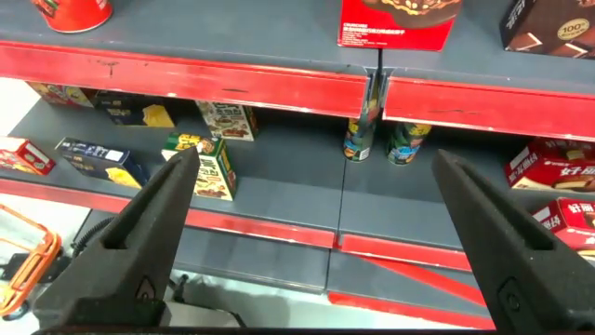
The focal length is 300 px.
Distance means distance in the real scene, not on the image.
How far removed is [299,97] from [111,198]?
60.1 cm

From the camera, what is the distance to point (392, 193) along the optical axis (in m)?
0.69

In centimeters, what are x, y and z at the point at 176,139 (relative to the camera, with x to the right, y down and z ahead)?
(-22.2, -5.1, 56.8)

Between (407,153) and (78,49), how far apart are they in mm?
610

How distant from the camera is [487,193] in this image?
0.322ft

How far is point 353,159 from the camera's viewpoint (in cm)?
71.8

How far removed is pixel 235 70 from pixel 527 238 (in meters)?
0.27

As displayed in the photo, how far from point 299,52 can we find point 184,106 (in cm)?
61.4

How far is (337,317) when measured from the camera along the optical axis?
3.461ft

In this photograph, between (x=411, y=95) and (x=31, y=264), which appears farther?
(x=31, y=264)

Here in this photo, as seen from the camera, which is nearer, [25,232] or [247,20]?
[247,20]

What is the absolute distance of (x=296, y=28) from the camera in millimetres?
317

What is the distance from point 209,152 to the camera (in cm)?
55.1

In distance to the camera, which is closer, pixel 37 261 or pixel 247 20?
pixel 247 20

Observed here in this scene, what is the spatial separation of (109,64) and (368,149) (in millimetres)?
532

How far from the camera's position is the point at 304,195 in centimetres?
68.3

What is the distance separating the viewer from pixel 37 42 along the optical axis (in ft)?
1.04

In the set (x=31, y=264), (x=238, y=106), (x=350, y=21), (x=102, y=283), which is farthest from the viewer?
(x=31, y=264)

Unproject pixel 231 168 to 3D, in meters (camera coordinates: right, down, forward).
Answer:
(-0.134, 0.005, 0.636)

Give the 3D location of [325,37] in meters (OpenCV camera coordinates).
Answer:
(0.030, -0.129, 0.307)

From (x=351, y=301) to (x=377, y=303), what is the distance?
83 millimetres

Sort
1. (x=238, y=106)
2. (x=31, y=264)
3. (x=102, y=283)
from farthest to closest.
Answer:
(x=31, y=264), (x=238, y=106), (x=102, y=283)

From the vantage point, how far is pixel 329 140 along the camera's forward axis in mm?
763
